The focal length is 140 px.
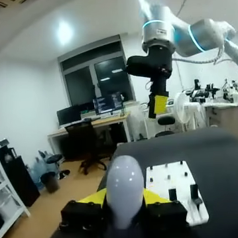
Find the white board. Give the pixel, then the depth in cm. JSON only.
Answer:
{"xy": [178, 179], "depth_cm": 38.7}

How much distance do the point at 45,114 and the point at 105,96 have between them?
4.457 ft

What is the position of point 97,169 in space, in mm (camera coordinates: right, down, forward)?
(-372, 844, 2200)

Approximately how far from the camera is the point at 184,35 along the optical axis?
1.078ft

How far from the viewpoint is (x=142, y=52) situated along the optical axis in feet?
9.332

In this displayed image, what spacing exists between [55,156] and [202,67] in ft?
11.332

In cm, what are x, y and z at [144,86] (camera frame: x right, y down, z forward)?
(55.9, -73.7, 297.7)

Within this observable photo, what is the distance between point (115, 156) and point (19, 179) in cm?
168.6

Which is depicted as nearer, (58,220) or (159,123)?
(58,220)

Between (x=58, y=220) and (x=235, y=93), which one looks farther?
(x=235, y=93)

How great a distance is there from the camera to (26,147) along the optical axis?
204.3 centimetres

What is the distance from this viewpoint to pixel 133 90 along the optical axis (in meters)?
3.075

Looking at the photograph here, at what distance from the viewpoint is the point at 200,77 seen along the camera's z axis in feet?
8.476

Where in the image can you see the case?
[124, 185]

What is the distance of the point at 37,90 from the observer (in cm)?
259.2

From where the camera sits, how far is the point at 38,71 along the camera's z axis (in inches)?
105.70

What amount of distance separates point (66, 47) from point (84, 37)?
0.484 meters

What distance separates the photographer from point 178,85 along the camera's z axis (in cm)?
276.9

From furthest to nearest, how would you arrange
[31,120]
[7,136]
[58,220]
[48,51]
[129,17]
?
[48,51] → [31,120] → [129,17] → [7,136] → [58,220]
